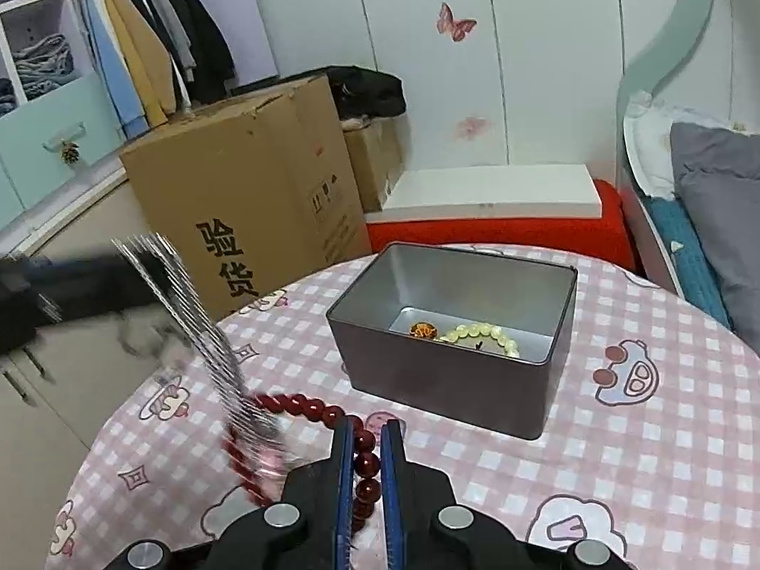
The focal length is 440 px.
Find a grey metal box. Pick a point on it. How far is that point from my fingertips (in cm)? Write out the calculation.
Where the fingertips would meet: at (366, 444), depth ≈ 12.9 cm
Grey metal box: at (445, 287), depth ≈ 33.3 cm
Forward = object depth - fingertip depth = 33.3 - 12.9 = 20.4 cm
Right of the fingertips ≈ 6.2 cm
Down from the fingertips ≈ -6.3 cm
Straight-line distance = sqrt(forward^2 + right^2 + down^2) = sqrt(20.4^2 + 6.2^2 + (-6.3)^2) = 22.2 cm
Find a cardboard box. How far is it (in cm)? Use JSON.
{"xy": [374, 145], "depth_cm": 118.8}
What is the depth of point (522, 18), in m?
1.018
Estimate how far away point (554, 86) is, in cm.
112.9
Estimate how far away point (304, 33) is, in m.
1.230
